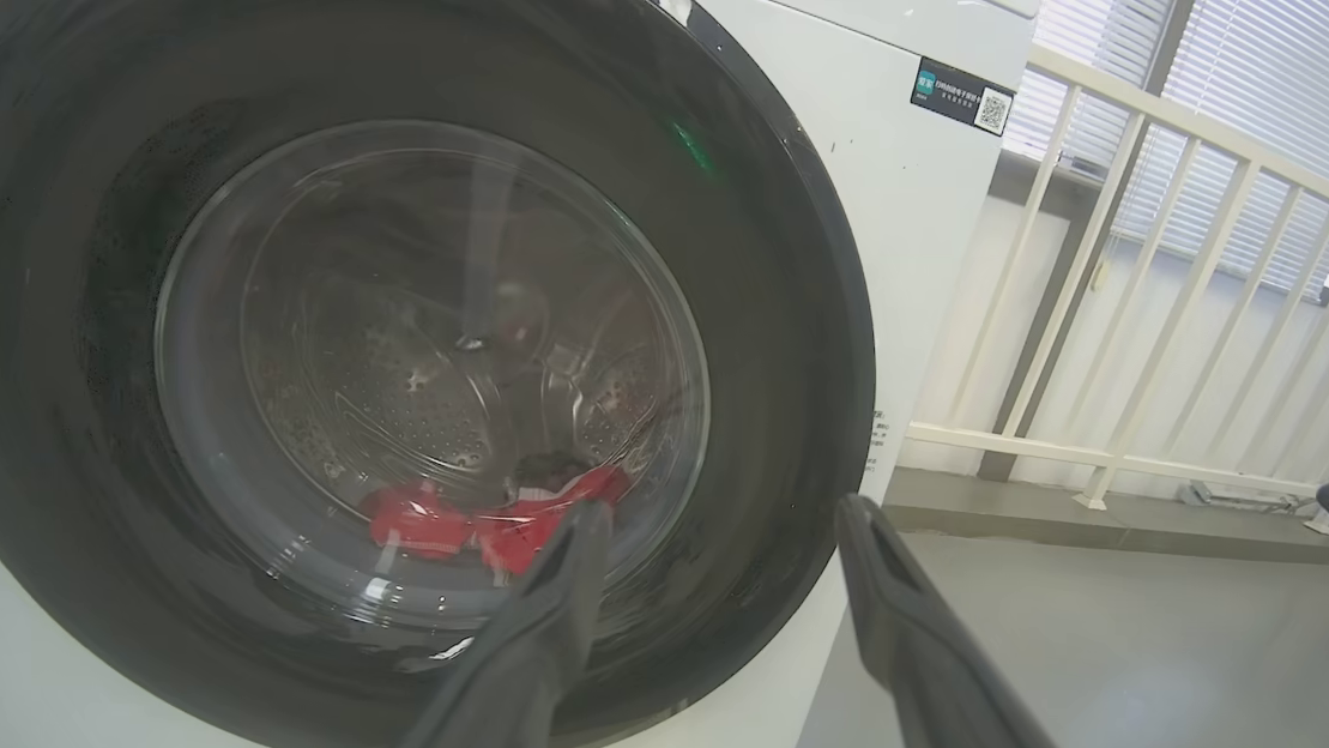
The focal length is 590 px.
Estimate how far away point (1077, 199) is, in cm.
136.8
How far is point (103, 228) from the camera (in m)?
0.251
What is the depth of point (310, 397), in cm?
37.5
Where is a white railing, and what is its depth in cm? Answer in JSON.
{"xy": [1288, 477], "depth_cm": 180.0}
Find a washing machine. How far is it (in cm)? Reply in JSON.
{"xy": [430, 267], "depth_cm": 35.3}
